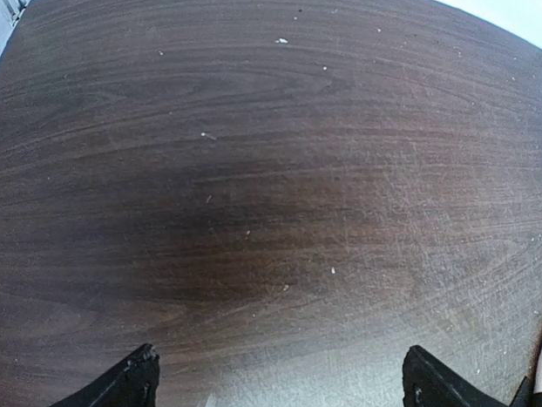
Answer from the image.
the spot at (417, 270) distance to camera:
23 cm.
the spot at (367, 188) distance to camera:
24 cm.
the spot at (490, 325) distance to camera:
22 cm.
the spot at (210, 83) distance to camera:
25 cm.
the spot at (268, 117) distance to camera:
25 cm.
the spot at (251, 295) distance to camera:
21 cm.
